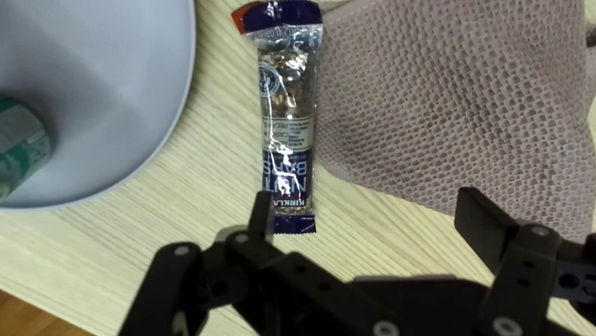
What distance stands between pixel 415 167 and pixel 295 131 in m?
0.078

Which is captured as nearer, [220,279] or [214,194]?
[220,279]

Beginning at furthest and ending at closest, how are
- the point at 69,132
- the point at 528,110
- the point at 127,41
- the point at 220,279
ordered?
1. the point at 69,132
2. the point at 127,41
3. the point at 528,110
4. the point at 220,279

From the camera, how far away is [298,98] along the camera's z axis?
8.18 inches

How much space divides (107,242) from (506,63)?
30.2 centimetres

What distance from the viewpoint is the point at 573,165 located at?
0.634 ft

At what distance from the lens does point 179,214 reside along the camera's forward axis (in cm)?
26.4

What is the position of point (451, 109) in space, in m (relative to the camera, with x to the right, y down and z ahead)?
(0.090, -0.032, 0.202)

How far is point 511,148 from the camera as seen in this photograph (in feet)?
0.650

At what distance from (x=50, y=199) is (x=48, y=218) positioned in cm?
3.2

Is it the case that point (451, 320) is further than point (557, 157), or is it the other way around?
point (557, 157)

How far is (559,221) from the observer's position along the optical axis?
0.213m

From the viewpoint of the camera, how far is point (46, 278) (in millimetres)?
284

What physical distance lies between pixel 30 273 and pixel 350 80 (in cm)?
30.0

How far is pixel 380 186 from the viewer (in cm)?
21.8

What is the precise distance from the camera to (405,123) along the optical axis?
21.3cm

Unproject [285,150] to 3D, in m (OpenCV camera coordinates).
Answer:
(-0.010, -0.009, 0.222)
